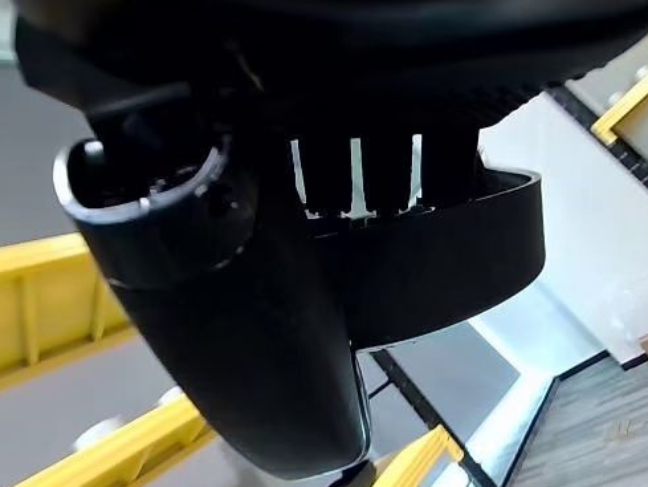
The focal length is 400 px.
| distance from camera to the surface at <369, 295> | 8.4 cm |
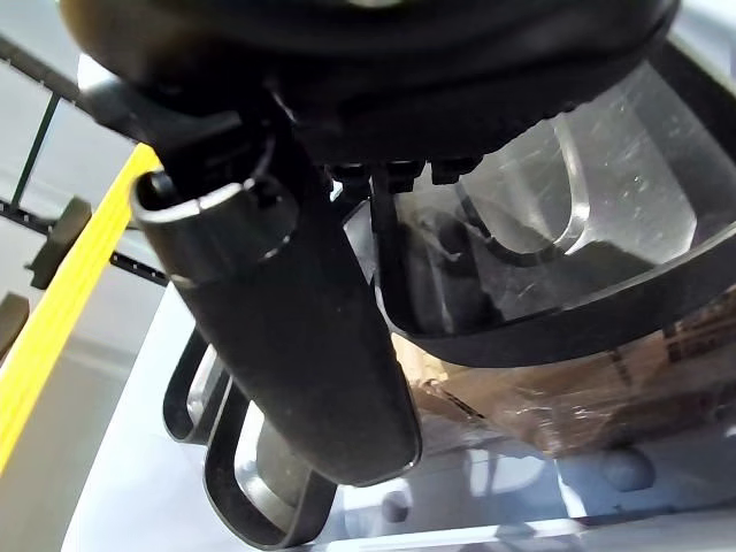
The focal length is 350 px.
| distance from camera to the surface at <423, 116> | 6.0 cm |
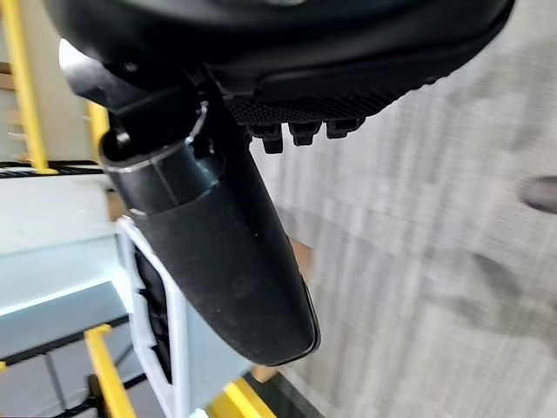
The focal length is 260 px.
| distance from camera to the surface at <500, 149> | 51.0 cm |
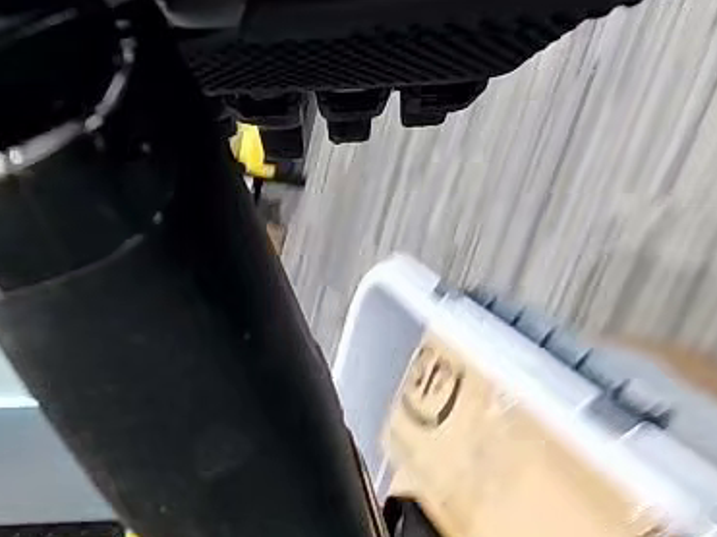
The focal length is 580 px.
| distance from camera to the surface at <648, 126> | 90.5 cm |
